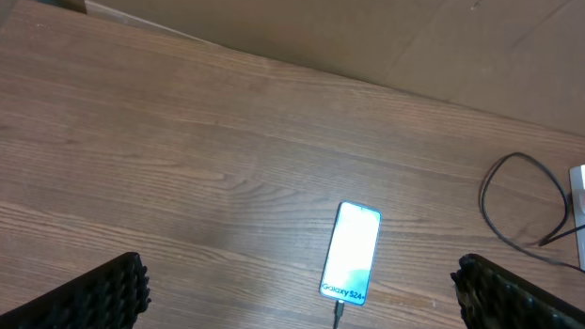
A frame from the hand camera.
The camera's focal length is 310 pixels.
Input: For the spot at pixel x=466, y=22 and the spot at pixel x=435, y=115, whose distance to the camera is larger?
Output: the spot at pixel x=435, y=115
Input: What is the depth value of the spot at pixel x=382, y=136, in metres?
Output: 0.591 m
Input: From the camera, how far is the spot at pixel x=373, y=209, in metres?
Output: 0.539 m
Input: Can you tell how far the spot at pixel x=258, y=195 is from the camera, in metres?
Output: 0.526 m
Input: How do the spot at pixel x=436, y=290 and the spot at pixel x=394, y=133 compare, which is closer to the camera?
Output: the spot at pixel x=436, y=290
